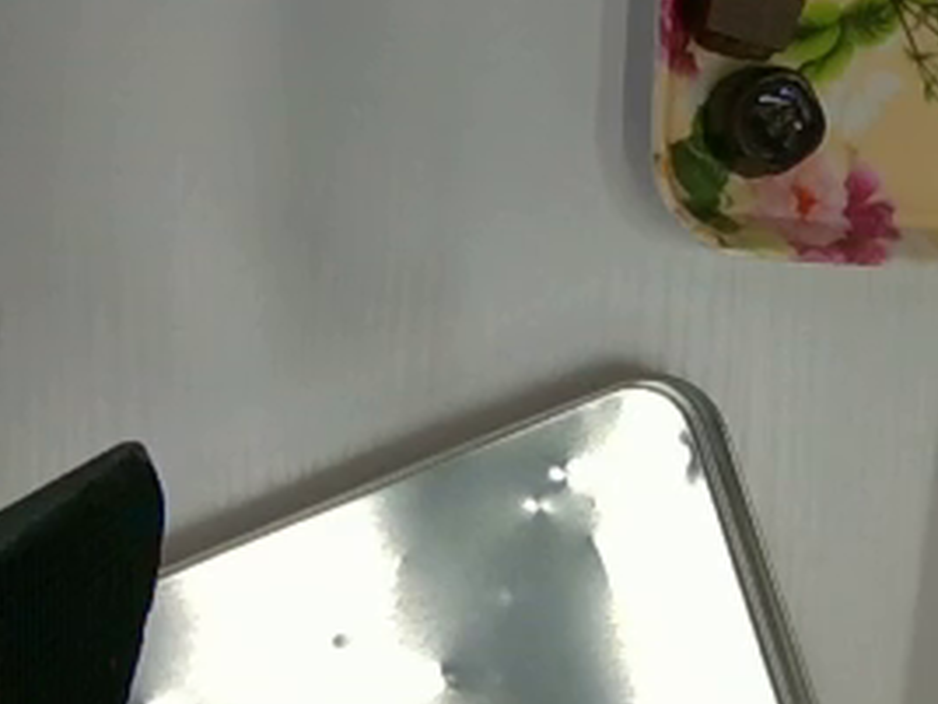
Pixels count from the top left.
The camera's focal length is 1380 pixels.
Prompt: The dark round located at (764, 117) never gets reached by a sideways scan starting at the image centre if the scan goes which way, right or left?
Response: left

Prompt: To grab the dark round, should the gripper move toward the right or left side of the image?
Response: right

